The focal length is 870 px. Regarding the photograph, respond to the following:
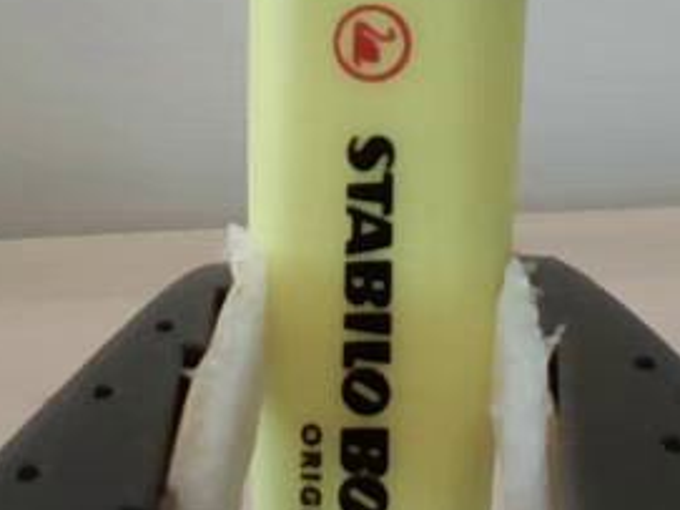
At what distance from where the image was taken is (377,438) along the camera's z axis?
0.122 m

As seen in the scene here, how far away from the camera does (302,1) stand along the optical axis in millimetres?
108

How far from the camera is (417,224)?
11.5cm

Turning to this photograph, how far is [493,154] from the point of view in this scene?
0.374 feet

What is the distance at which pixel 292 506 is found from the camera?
0.125 meters

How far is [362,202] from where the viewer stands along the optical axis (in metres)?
0.114

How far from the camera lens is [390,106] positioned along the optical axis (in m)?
0.111

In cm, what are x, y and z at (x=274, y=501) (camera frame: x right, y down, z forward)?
(-0.9, 3.5, 12.5)

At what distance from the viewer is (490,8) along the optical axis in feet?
0.359

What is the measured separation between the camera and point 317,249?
0.116 metres
